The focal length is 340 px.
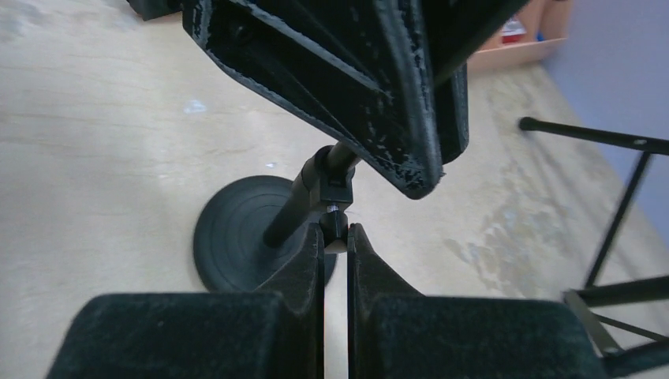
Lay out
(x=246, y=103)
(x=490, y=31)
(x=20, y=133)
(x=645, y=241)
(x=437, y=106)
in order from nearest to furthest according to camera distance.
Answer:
(x=490, y=31), (x=437, y=106), (x=20, y=133), (x=246, y=103), (x=645, y=241)

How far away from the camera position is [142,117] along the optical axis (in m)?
0.284

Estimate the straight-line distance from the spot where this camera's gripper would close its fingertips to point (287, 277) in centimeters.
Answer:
6.4

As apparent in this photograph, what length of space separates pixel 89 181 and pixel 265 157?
13.4 centimetres

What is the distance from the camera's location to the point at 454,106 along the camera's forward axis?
0.103 meters

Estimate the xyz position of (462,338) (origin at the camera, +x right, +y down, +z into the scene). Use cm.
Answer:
(1.1, 1.3, 3.2)

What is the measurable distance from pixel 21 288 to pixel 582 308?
1.331 feet

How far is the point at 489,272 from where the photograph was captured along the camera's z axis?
0.340m

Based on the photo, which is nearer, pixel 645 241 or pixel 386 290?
pixel 386 290

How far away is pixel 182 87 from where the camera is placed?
30.8 cm

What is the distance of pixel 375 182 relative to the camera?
33.8 centimetres

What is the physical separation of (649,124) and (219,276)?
1.904 ft

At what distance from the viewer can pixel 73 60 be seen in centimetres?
28.4

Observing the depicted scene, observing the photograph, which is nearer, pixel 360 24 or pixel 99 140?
pixel 360 24

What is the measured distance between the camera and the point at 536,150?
1.459 feet

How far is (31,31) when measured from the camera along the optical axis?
0.924 ft

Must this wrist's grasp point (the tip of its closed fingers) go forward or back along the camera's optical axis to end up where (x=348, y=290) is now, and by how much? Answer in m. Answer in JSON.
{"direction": "back", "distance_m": 0.072}

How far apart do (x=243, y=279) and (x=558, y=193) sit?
15.46 inches

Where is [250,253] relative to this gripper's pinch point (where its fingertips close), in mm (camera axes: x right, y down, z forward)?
(-66, 28, 107)

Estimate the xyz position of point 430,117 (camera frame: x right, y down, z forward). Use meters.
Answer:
(0.023, -0.020, 0.089)

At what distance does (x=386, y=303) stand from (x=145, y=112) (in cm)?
31.4

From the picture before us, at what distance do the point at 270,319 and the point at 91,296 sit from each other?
0.252m

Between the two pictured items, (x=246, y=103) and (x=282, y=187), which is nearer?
(x=282, y=187)

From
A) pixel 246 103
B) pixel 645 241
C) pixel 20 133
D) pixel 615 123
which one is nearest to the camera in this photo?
pixel 20 133

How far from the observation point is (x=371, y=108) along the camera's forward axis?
0.095 meters

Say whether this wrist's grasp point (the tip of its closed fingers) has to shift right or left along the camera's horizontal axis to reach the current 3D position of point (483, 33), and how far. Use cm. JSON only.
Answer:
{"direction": "right", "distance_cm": 3.3}

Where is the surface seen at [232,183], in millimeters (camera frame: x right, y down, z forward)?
(-90, -10, 282)
